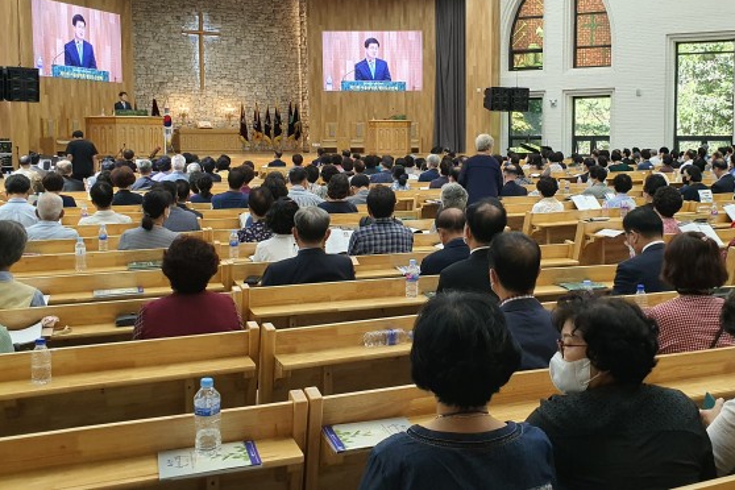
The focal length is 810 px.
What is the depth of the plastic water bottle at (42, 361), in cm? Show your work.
Edges: (41, 337), (41, 384)
True size ~ 18.5 cm
Size in the image = 384 - 337 = 47 px
Depth = focal length * true size / size in the image = 810 * 18.5 / 47 = 318.8 cm
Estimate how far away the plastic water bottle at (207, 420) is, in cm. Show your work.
Edges: (206, 377), (207, 454)
True size ~ 23.6 cm
Size in the image = sqrt((207 - 206)**2 + (454 - 377)**2) = 77 px
Depth = focal length * true size / size in the image = 810 * 23.6 / 77 = 248.3 cm
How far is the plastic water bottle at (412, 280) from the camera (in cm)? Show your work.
Edges: (412, 259), (412, 297)
True size ~ 22.5 cm
Size in the image = 297 - 259 = 38 px
Depth = focal length * true size / size in the image = 810 * 22.5 / 38 = 479.6 cm
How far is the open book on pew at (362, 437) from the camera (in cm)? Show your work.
Edges: (323, 434), (412, 424)
True size ~ 28.4 cm
Size in the image = sqrt((412 - 323)**2 + (434 - 424)**2) = 90 px
Depth = focal length * true size / size in the image = 810 * 28.4 / 90 = 255.6 cm
